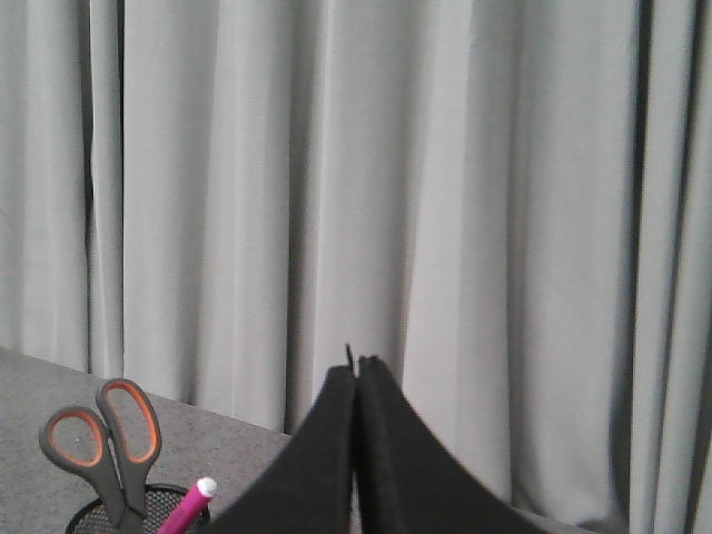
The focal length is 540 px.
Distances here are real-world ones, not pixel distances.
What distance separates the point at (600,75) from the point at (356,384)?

51.9 cm

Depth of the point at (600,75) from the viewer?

52.3 cm

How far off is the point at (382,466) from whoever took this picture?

7.5 cm

